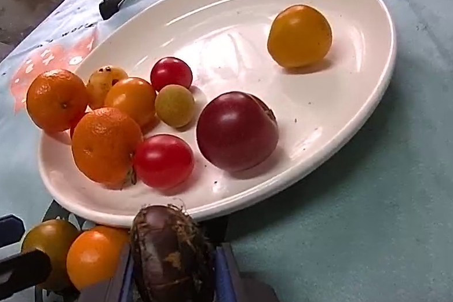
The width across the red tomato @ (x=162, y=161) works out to 3.2 centimetres.
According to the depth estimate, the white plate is 29.6 centimetres from the camera.
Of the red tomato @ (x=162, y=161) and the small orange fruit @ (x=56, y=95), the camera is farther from the small orange fruit.
